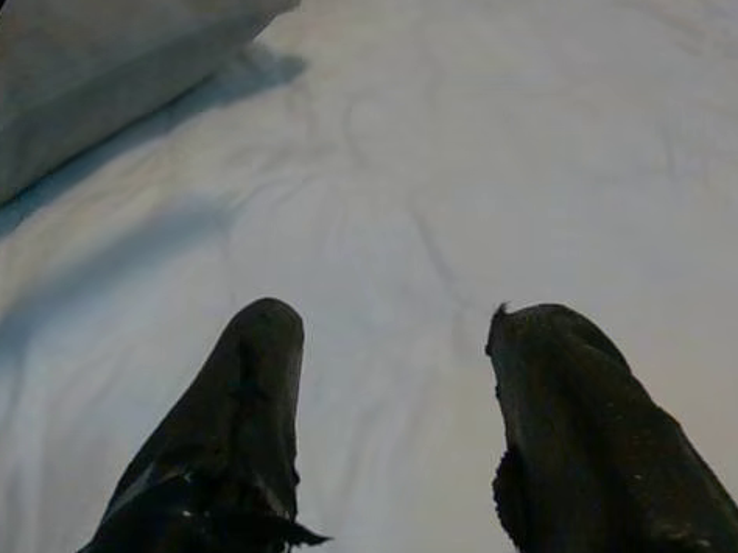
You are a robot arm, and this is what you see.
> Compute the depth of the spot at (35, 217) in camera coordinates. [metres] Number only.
0.370
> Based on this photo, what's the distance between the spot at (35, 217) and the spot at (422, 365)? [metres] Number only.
0.250
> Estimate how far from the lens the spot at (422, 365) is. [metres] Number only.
0.293
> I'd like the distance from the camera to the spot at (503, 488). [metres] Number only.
0.088
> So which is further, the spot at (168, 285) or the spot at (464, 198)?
spot at (464, 198)
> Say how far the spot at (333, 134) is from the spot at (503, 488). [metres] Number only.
0.364
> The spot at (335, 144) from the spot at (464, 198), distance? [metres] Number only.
0.100
